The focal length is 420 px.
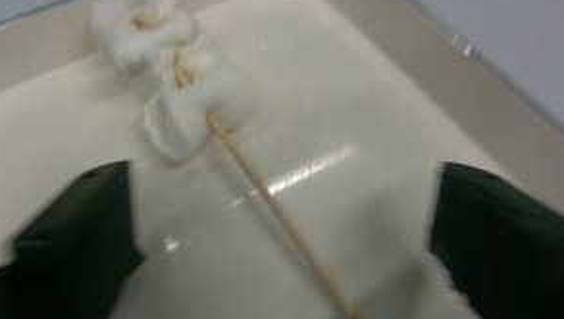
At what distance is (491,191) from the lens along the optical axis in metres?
0.076

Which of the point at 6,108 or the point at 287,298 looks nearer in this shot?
the point at 287,298

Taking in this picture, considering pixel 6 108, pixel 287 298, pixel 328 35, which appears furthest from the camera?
pixel 328 35

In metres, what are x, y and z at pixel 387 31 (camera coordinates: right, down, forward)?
(0.034, -0.042, 0.143)

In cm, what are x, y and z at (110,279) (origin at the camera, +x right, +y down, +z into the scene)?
(-3.2, 2.2, 7.4)

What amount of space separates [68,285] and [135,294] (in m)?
0.043

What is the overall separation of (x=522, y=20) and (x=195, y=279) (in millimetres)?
151

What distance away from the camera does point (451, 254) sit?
84mm

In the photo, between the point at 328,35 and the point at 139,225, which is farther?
the point at 328,35

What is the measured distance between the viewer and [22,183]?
112mm

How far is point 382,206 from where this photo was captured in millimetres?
118

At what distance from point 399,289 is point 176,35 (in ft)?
0.296

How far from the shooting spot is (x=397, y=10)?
0.454 ft

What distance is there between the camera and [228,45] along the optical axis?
5.73 inches

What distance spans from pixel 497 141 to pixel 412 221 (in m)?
0.036

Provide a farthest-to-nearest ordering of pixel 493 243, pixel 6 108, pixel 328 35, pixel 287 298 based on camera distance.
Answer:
pixel 328 35, pixel 6 108, pixel 287 298, pixel 493 243

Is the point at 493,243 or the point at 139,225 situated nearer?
the point at 493,243

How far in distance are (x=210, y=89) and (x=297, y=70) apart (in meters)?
0.039

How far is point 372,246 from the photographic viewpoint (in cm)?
11.1

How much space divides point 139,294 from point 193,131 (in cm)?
4.4

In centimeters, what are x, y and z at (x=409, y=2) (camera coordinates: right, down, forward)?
(3.9, -4.9, 13.5)

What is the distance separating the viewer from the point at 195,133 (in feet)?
0.365

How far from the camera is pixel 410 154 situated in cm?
12.7
